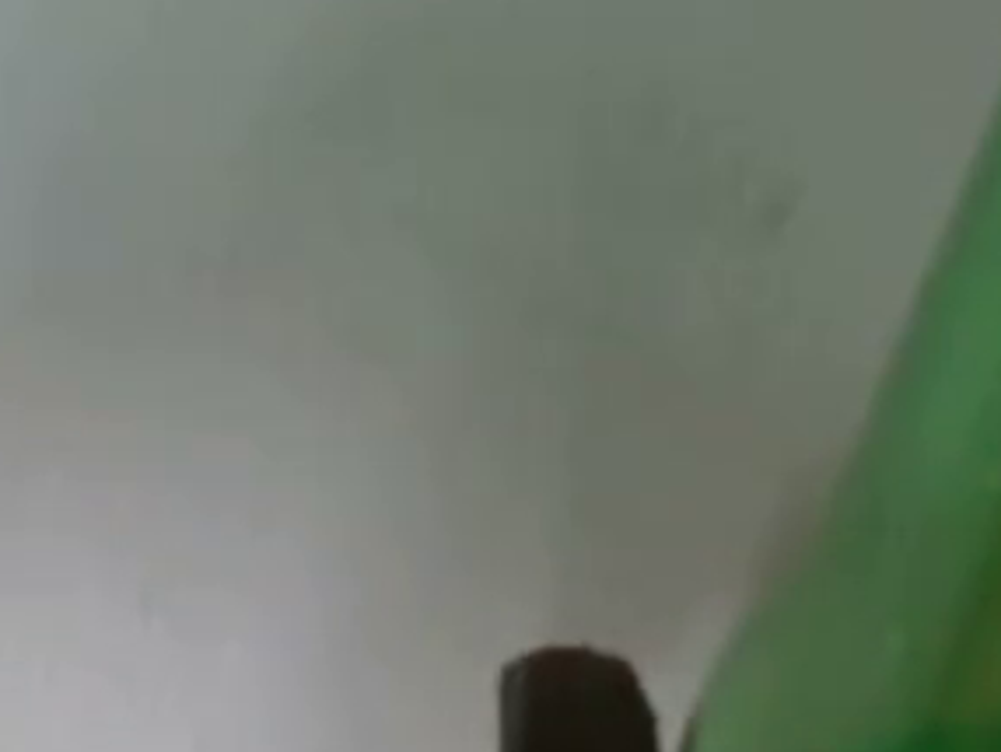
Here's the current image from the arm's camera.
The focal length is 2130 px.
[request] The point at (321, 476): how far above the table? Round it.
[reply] 0 centimetres.
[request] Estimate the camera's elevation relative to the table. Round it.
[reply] 14 centimetres.
